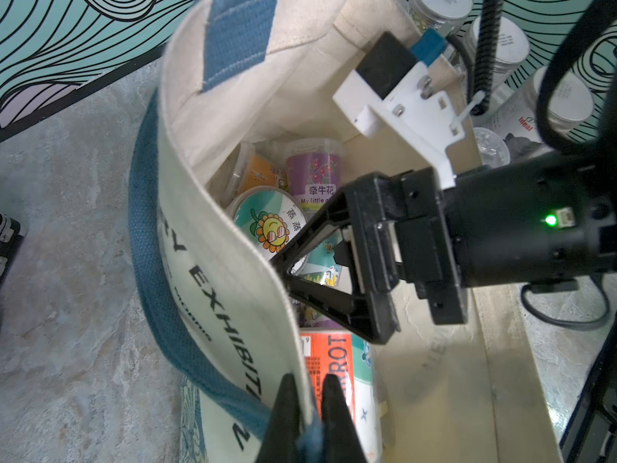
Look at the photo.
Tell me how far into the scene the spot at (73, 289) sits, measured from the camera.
27.7 cm
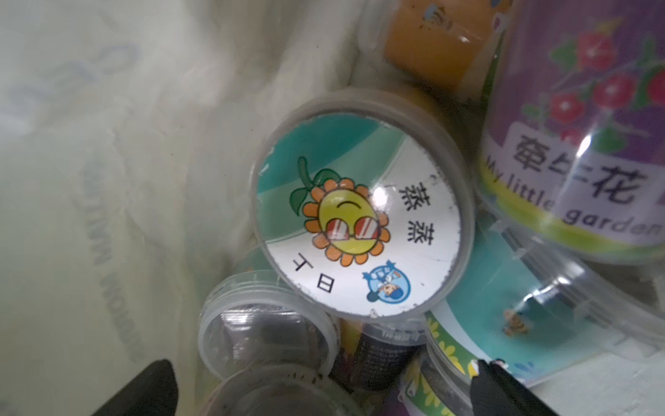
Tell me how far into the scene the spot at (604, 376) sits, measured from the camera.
12.8 cm
